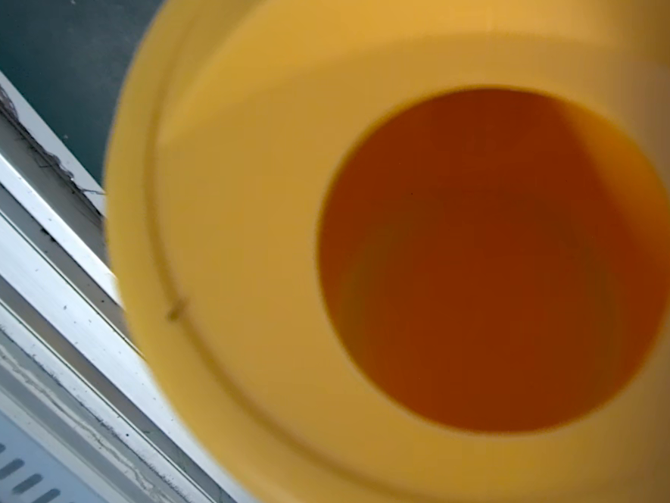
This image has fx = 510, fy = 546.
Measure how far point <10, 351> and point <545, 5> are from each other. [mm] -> 293mm.
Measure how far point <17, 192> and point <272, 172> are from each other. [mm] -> 226mm.
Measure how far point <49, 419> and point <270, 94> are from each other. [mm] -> 282mm.
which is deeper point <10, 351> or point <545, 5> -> Point <10, 351>.
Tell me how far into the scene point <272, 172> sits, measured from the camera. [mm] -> 64mm.
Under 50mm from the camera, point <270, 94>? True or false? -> False.
